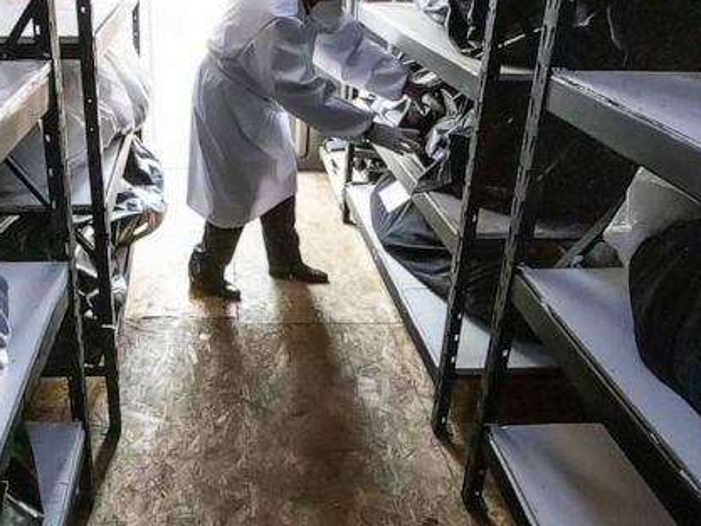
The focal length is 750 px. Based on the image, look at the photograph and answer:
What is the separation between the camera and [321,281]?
2.82m

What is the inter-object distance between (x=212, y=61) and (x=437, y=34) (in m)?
0.76

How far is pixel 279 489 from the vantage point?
175cm

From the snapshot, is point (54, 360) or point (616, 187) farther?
point (616, 187)

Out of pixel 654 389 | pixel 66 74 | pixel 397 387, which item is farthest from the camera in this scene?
pixel 397 387

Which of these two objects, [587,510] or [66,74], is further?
[66,74]

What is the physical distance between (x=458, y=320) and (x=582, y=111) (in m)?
0.71

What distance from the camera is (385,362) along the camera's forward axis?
7.65 feet

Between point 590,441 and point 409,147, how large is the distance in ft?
3.68

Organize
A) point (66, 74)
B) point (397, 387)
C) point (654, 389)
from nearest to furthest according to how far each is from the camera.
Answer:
point (654, 389) < point (66, 74) < point (397, 387)

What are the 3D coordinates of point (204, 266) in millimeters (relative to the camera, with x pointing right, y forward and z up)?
(-536, 2650, -14)

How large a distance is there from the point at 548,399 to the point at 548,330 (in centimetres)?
82

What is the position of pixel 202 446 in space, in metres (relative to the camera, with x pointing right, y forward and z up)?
(-0.38, 1.86, -0.47)

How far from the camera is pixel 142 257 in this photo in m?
2.88

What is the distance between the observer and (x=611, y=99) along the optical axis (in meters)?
1.17

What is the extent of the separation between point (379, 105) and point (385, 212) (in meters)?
0.46

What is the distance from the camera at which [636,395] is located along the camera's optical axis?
120cm

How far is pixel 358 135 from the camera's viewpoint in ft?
8.10

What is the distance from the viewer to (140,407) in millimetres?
1989

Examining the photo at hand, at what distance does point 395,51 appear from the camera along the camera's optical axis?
295 centimetres

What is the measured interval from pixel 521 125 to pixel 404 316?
2.11 ft

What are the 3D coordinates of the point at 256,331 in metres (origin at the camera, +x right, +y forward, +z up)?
(-0.32, 2.43, -0.23)
